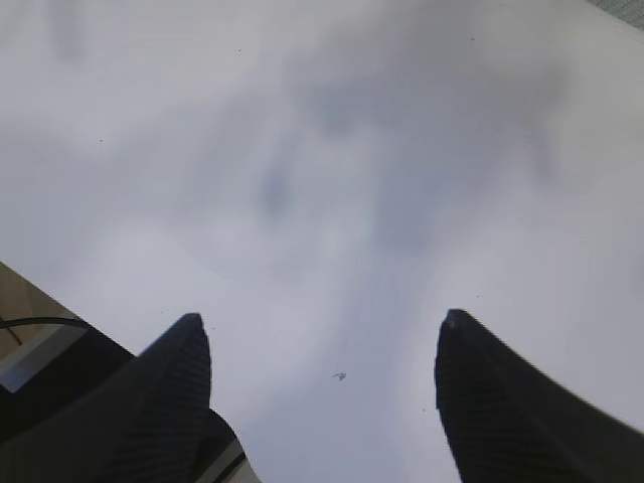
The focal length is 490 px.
Q1. How far back from the lens is the surface at x=62, y=420? I need it in millimeters.
A1. 75 millimetres

Q2. please estimate depth for the surface at x=392, y=65
I need it in millimeters.
A2. 313 millimetres

Q3. is the camera less than 500 millimetres away from the surface at x=412, y=248
A3. Yes

Q4. What is the depth value of the surface at x=528, y=71? I need it in millimeters.
A4. 298 millimetres

Q5. Give the 3D distance separating the surface at x=424, y=343 and the surface at x=62, y=420. I need it in millimeters.
A5. 267 millimetres

Q6. From the camera's point of view, is the surface at x=424, y=343 more than 190 millimetres away?
A6. Yes

Q7. What's the depth of the surface at x=154, y=301 in this frame? I need it in millimeters.
A7. 352 millimetres

